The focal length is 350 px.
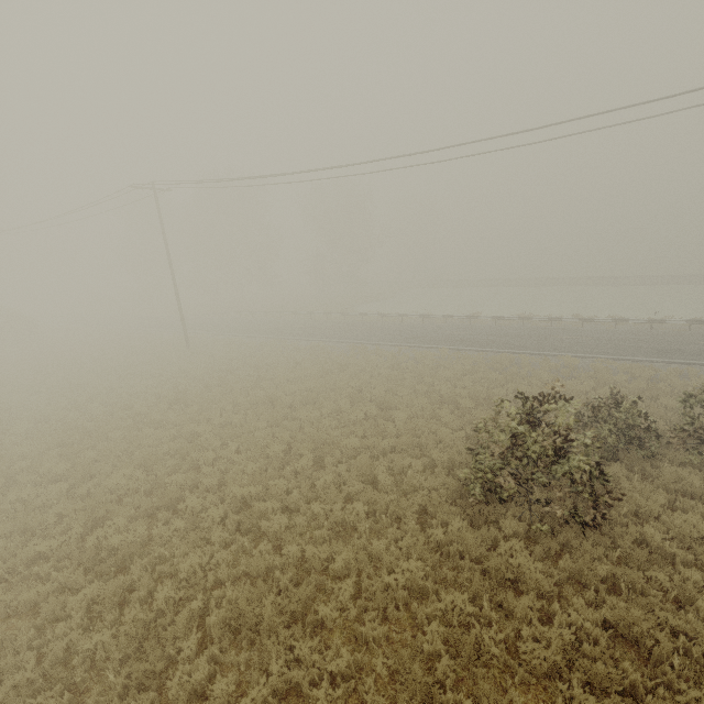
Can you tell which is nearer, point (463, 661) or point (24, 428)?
point (463, 661)

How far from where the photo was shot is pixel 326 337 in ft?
93.2

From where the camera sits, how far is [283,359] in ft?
77.7

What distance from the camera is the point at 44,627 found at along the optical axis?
281 inches

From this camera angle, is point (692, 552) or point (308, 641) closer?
point (308, 641)

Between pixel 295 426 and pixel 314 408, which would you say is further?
pixel 314 408

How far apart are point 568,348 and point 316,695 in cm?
2160

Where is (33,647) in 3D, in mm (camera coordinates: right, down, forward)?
(-6082, 5641, 6723)

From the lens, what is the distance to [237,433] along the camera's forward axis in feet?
45.6

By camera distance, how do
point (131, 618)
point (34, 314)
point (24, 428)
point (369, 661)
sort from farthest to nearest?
point (34, 314)
point (24, 428)
point (131, 618)
point (369, 661)

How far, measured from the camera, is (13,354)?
29.2 m

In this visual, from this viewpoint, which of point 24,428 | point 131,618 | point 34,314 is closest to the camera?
point 131,618

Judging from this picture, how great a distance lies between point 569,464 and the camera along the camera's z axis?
7719 mm

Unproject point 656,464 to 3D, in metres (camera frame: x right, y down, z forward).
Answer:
(9.01, 3.34, 10.43)

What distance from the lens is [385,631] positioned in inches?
253

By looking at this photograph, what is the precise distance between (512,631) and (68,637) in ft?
26.9

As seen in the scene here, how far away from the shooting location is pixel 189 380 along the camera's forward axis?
20.8 metres

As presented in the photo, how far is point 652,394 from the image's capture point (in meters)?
14.4

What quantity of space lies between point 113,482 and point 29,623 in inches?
168

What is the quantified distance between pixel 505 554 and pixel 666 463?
243 inches

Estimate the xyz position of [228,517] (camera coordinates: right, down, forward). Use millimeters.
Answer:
(-3356, 4490, 9547)
